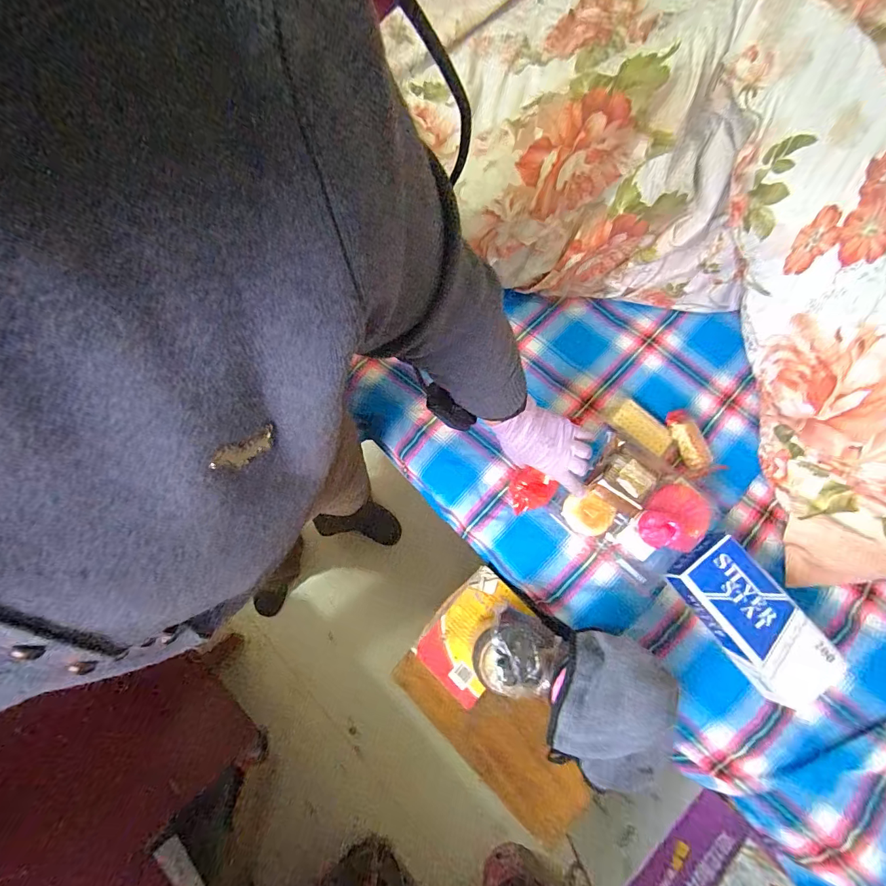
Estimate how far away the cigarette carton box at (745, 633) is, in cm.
54.9
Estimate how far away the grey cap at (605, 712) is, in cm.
48.1
